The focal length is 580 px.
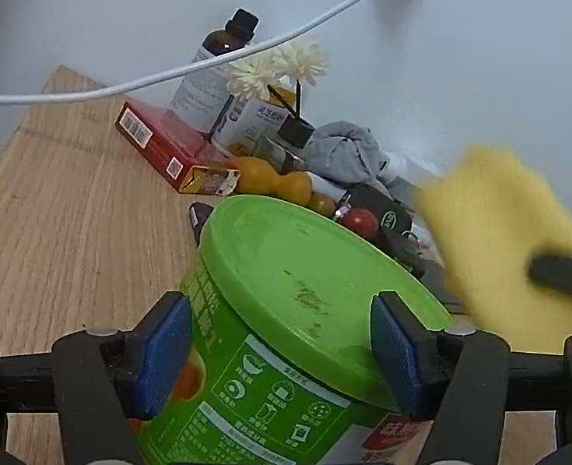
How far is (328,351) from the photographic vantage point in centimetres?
12.6

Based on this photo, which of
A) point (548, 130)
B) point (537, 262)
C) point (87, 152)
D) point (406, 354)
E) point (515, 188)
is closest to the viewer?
point (406, 354)

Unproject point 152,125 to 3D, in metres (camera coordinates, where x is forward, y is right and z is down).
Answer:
(0.368, -0.087, -0.069)

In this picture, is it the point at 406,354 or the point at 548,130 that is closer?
the point at 406,354

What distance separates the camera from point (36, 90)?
0.44m

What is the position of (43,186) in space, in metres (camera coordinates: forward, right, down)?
(0.272, -0.120, -0.021)

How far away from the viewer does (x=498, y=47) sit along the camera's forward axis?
496 millimetres

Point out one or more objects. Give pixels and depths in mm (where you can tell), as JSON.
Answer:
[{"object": "cloth", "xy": [512, 237], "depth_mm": 235}, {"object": "white cable", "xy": [131, 86]}, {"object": "green container", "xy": [278, 346], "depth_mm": 125}, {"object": "red box", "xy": [170, 144], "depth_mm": 358}, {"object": "wooden worktop", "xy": [53, 222], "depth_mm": 252}, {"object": "dark bottle", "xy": [215, 76]}]

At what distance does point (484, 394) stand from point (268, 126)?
0.37 m

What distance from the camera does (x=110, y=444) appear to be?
7.0 cm

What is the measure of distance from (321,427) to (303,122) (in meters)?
0.32

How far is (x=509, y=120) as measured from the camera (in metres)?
0.54

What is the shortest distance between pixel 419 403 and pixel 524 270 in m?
0.14

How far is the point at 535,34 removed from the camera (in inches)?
19.48

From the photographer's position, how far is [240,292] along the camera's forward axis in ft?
0.43

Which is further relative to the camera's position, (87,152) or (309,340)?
(87,152)

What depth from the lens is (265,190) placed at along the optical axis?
1.316 ft

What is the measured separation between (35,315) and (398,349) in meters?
0.14
